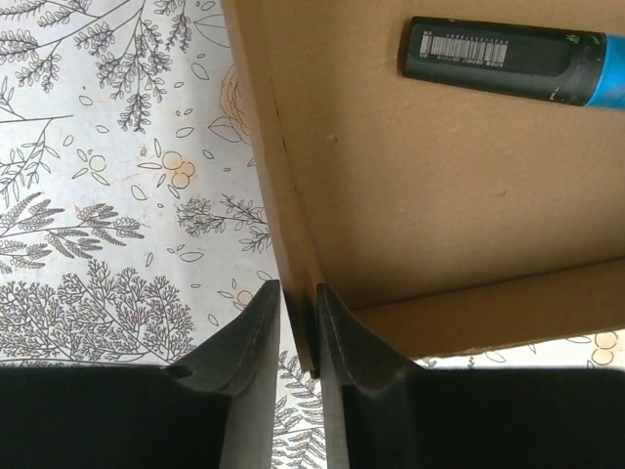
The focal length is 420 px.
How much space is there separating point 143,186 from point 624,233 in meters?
0.214

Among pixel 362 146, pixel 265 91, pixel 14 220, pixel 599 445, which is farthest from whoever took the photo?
pixel 14 220

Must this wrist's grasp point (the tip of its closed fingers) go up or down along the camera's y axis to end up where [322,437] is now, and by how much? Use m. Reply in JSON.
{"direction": "down", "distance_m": 0.077}

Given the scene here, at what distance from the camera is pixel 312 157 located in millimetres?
184

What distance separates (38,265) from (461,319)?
0.655 ft

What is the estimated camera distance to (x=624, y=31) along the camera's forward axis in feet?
0.560

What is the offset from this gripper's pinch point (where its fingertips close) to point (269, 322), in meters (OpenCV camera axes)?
(-0.008, 0.004, -0.036)

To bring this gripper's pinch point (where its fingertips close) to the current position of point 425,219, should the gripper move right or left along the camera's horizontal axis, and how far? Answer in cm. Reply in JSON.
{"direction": "right", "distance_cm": 5.3}

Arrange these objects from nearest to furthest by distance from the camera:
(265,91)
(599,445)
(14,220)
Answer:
(599,445)
(265,91)
(14,220)

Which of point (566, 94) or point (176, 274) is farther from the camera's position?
point (176, 274)

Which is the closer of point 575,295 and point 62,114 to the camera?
point 575,295

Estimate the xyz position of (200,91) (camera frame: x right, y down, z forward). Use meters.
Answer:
(-0.051, -0.065, 0.189)

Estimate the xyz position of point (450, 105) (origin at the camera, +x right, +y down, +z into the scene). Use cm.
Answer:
(5.8, -5.5, 17.8)

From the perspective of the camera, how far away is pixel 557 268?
0.183 meters

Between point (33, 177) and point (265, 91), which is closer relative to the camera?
point (265, 91)

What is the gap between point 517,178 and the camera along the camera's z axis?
0.588 feet

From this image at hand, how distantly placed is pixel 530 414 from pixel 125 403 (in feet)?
0.104

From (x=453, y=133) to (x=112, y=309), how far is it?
0.178 metres

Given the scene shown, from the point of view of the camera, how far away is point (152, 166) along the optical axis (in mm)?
194

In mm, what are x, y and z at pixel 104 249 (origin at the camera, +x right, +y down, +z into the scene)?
(-101, 7, 200)

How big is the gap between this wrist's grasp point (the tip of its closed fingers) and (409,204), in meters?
0.067

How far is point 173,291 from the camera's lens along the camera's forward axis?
0.200 meters

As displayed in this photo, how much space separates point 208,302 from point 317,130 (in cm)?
9.4

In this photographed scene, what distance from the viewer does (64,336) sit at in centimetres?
20.6

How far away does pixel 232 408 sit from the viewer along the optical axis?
0.197ft

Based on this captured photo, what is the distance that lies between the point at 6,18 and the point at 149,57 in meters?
0.072

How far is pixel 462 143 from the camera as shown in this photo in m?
0.179
